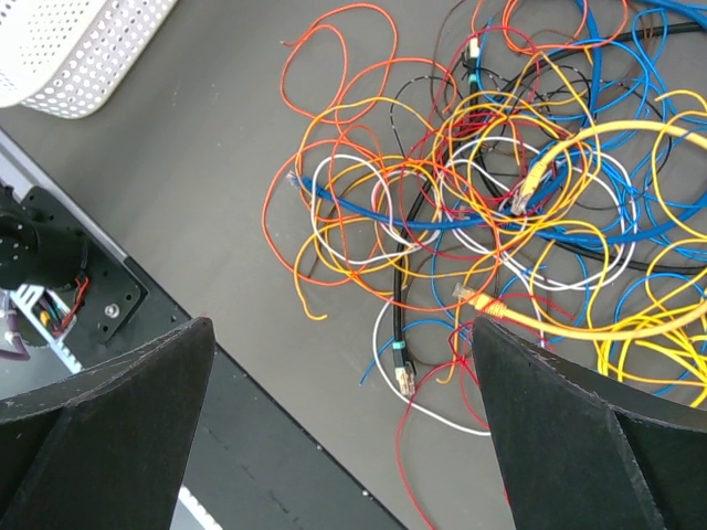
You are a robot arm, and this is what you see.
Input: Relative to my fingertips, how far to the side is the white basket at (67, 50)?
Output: 0.257 m to the left
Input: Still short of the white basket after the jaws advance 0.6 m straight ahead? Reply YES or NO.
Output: NO
